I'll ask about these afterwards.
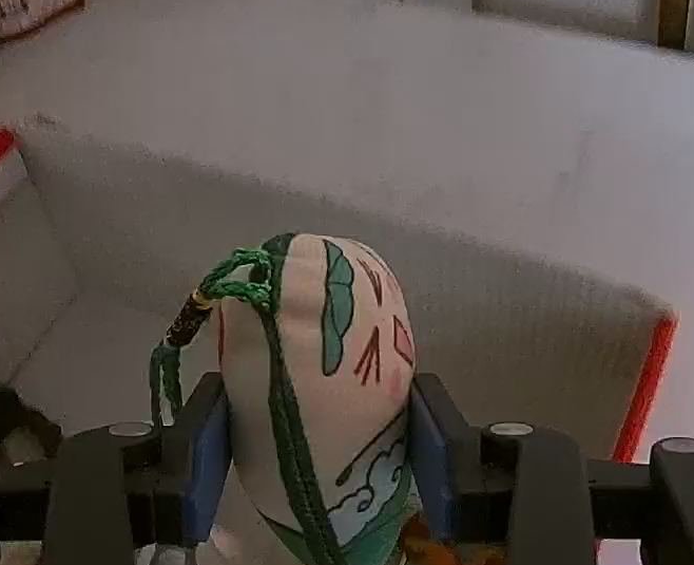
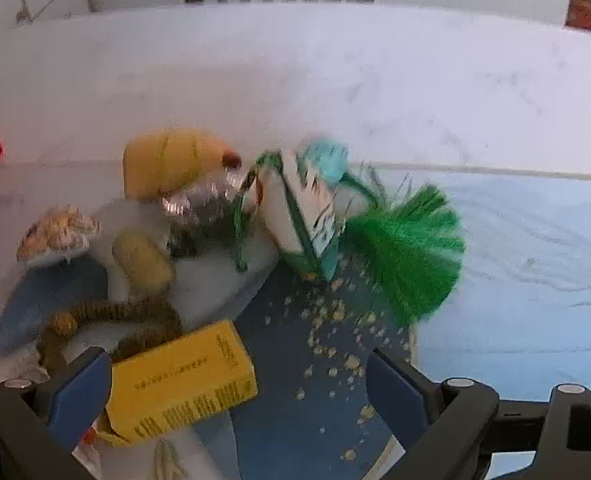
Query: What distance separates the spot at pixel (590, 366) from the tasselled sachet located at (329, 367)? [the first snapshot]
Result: ~15.4 centimeters
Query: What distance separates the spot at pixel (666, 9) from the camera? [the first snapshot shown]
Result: ~93.5 centimeters
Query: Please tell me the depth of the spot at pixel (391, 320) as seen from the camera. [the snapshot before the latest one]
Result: ~12.6 centimeters
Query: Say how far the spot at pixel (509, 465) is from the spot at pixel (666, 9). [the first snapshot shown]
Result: ~100.1 centimeters
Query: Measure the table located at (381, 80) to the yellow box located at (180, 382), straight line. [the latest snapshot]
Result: ~32.1 centimeters
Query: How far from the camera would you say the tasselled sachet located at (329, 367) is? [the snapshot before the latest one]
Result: ~11.9 centimeters
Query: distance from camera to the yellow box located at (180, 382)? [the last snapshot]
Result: ~21.6 centimeters
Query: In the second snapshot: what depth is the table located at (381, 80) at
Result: ~42.9 centimeters
